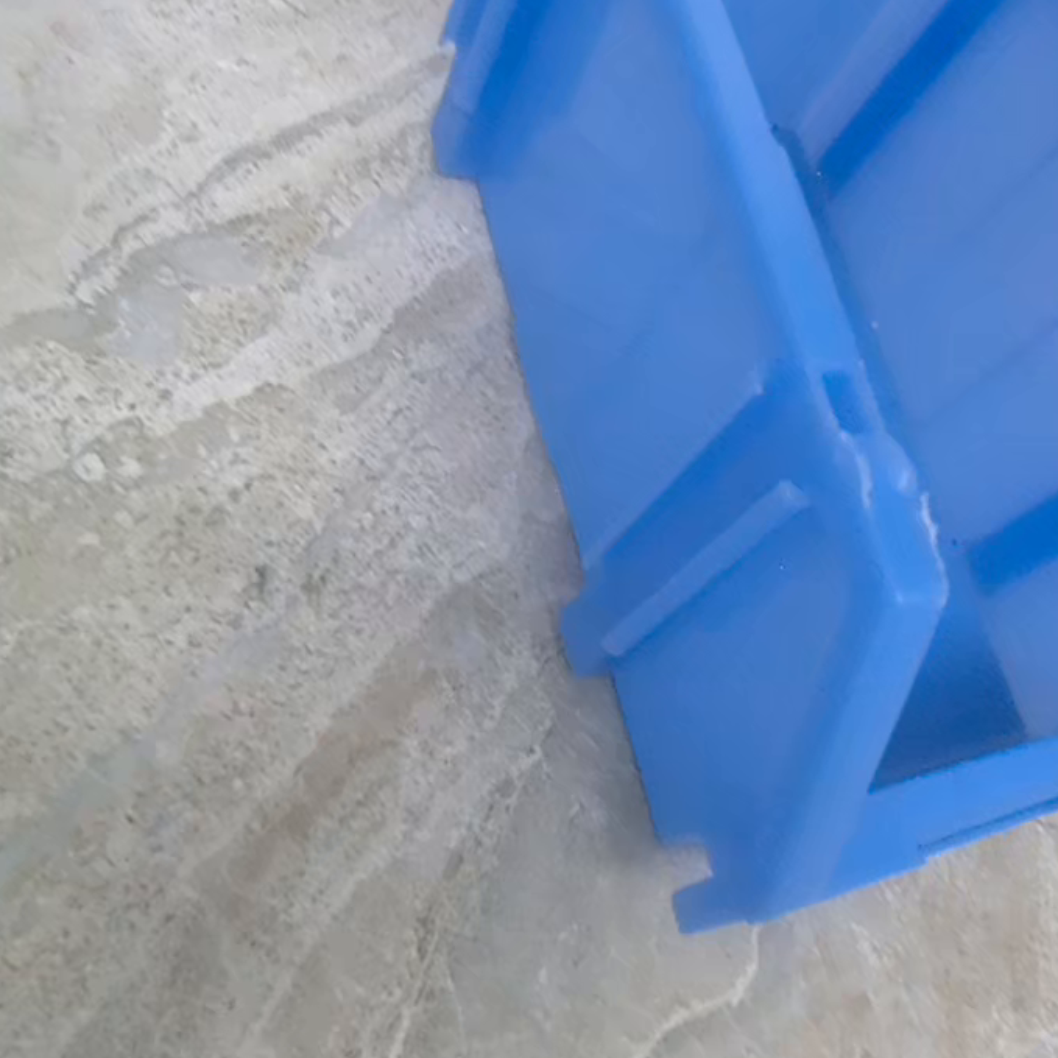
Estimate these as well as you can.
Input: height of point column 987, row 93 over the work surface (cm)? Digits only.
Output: 7.1
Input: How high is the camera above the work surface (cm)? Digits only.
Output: 22.1
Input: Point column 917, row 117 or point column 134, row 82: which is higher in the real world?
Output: point column 917, row 117
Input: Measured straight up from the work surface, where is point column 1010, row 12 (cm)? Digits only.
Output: 8.6
